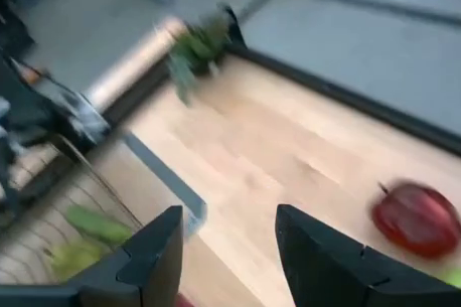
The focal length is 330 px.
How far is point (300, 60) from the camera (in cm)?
173.1
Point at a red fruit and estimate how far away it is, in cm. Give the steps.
Location: (414, 214)
Opposite edges: (397, 244), (444, 197)
Size in the image = sqrt((444 - 397)**2 + (244 - 197)**2) = 66 px
Real size ~ 6.5 cm
Depth = focal length * real size / size in the image = 330 * 6.5 / 66 = 32.5 cm
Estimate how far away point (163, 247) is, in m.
0.073
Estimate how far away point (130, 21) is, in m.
2.644
